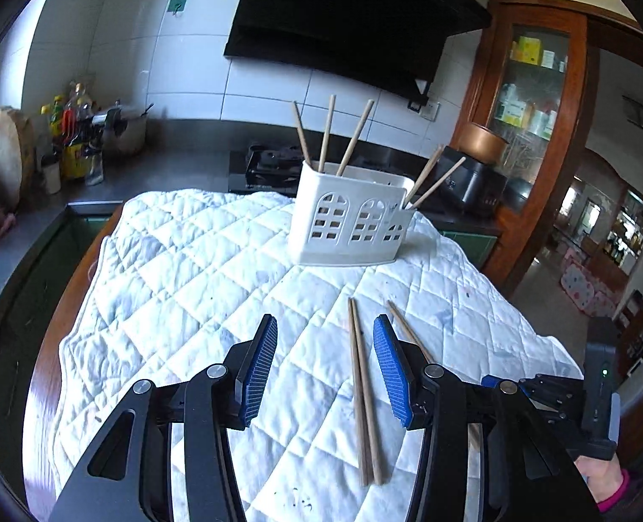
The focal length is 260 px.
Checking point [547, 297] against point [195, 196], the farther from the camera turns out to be point [547, 297].
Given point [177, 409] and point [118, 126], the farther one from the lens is point [118, 126].
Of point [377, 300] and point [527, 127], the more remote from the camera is point [527, 127].
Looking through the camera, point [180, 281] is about 11.9 inches away.
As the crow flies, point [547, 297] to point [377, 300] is 132.3 inches.
